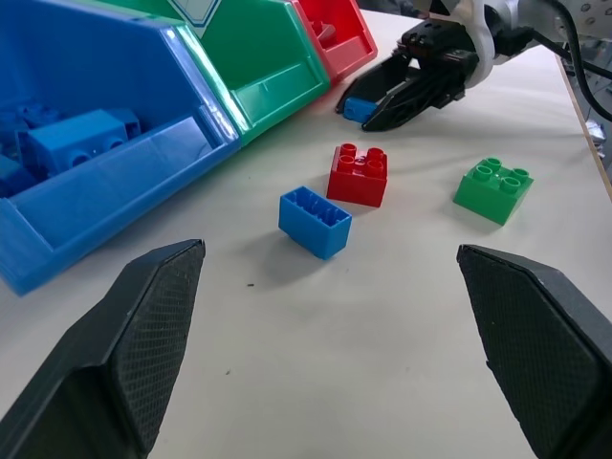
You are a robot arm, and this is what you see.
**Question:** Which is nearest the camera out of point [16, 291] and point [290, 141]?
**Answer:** point [16, 291]

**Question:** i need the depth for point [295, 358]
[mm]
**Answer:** 133 millimetres

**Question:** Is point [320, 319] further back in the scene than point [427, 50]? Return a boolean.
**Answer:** false

